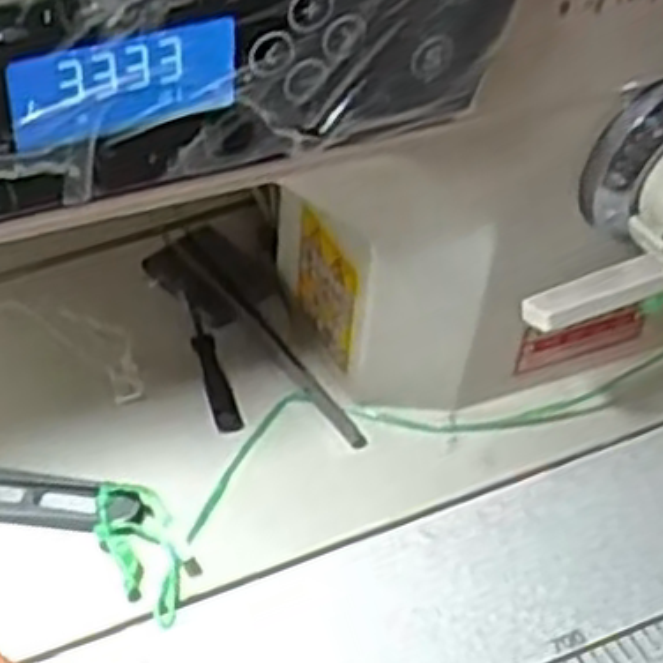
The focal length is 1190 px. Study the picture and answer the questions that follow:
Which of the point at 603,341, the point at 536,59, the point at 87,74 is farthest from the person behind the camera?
the point at 603,341

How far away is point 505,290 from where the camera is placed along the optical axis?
0.408 metres

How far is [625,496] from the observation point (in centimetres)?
42.3

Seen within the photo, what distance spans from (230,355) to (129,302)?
48mm

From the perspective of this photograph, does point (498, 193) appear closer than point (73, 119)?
No

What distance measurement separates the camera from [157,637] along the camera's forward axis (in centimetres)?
37.7

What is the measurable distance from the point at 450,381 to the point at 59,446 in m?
0.144

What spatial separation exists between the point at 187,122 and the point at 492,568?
0.189m

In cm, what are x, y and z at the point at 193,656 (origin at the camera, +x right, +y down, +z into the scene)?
(-4.4, 10.4, 37.3)

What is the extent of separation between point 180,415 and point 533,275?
134mm

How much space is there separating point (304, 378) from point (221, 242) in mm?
76

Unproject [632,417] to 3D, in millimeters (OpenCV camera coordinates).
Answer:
(107, 32, 444)

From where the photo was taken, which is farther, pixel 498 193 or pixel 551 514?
pixel 551 514

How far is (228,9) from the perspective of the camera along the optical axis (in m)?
0.285

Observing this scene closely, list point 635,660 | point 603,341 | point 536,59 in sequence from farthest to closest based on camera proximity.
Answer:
point 603,341
point 635,660
point 536,59

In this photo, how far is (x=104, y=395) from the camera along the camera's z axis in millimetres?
442

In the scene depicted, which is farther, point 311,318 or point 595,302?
point 311,318

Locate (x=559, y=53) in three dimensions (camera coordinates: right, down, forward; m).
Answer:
(0.062, -0.075, 0.345)

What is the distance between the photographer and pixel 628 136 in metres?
0.371

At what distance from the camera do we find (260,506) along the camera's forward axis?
0.412m

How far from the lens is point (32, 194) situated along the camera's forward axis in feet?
0.970

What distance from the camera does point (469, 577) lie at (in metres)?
0.400

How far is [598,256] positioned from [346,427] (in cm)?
10.6
